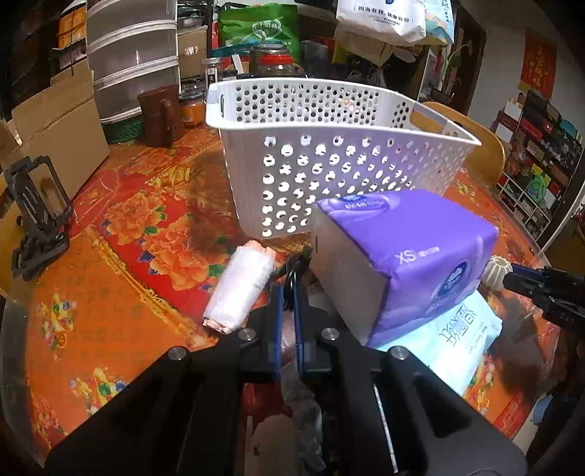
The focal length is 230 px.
(1) How far is the light-blue wipes pack at <464, 341> from where the picture was taken?
Solution: 12.4 cm
(2) In the real world, how wide is the white rolled bag?
Solution: 3.5 cm
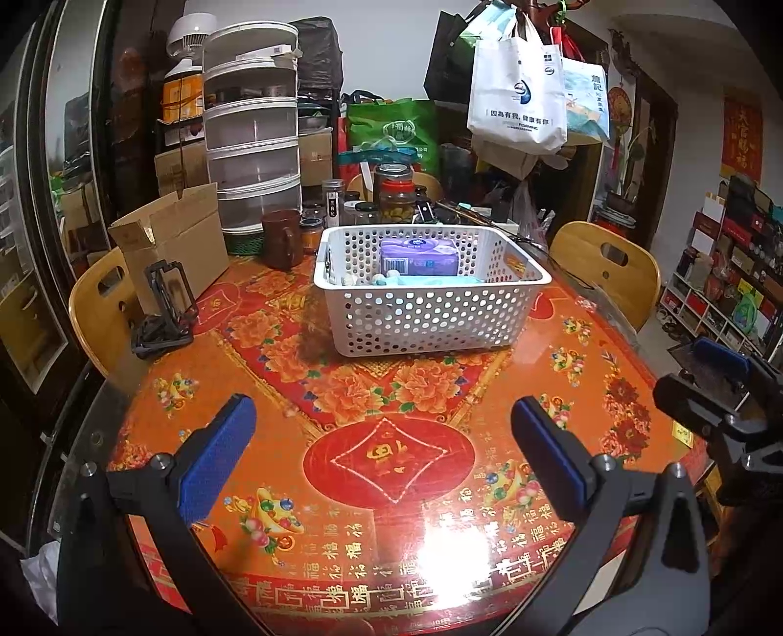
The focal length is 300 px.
(3) How far is the wooden chair from where the picture was taken?
Solution: 78.0 cm
